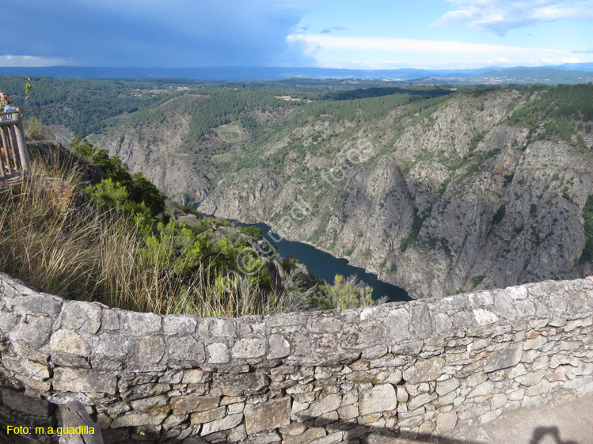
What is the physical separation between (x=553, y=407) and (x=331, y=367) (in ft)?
8.89

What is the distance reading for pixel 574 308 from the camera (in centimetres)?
333

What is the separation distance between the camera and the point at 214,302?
3123 millimetres

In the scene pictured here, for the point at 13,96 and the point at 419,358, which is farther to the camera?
the point at 13,96

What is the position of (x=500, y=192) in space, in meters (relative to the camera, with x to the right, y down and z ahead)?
(40.00, -5.72, 68.16)

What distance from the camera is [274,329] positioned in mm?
2557

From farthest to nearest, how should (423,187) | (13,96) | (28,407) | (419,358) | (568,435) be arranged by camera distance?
(423,187), (13,96), (568,435), (419,358), (28,407)

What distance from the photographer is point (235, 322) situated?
2.52m

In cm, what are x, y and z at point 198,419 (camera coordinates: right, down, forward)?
(-69, 140, 246)

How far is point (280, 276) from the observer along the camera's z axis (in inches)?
470

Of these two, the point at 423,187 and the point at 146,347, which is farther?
the point at 423,187

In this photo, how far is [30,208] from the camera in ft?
12.1

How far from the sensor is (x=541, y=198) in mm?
62232

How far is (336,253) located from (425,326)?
77.8 m

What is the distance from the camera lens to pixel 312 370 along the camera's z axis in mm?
2603

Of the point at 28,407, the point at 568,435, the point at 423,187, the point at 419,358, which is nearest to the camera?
the point at 28,407

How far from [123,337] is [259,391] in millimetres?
1012

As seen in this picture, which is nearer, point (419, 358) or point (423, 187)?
point (419, 358)

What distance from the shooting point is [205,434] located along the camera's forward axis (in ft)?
8.24

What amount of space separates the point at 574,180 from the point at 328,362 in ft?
244

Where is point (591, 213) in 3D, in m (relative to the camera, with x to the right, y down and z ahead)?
(48.81, -1.42, 57.55)

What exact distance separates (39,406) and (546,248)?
70.8 m

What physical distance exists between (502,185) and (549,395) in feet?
247
